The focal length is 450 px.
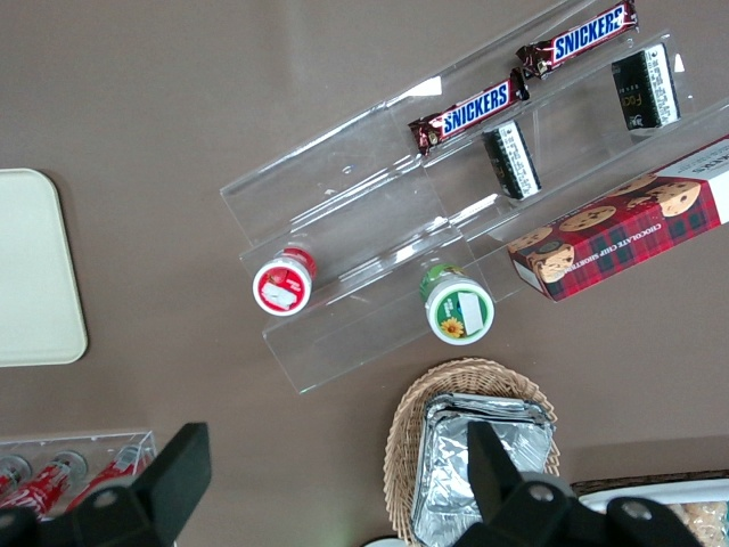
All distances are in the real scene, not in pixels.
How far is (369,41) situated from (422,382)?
17.06 inches

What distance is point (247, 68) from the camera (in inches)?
21.22

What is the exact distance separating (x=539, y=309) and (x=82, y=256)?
23.73 inches

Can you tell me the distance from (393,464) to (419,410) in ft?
0.27

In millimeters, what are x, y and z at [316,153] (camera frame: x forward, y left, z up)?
(555, 68, 144)

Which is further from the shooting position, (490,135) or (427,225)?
(427,225)

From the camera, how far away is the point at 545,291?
15.76 inches

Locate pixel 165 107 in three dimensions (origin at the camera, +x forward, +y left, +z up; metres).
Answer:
(0.545, 0.247, 0.195)

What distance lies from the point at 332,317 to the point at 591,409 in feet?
1.34

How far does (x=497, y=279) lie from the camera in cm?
52.4

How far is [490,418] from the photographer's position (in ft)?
1.83

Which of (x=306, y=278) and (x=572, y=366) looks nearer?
(x=306, y=278)

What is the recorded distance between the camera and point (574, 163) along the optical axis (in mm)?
570

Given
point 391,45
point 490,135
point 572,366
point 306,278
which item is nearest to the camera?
point 306,278

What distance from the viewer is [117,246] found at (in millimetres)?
582

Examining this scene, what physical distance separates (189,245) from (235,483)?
0.36m

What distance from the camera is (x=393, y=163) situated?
0.56m

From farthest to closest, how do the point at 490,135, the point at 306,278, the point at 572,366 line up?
the point at 572,366 > the point at 490,135 > the point at 306,278

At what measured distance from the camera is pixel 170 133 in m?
0.55

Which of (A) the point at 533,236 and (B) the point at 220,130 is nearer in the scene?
(A) the point at 533,236

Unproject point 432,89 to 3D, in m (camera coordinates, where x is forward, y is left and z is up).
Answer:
(0.543, -0.073, 0.217)

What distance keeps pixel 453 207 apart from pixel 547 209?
11.8cm

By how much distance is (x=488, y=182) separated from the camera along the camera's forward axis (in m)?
0.58
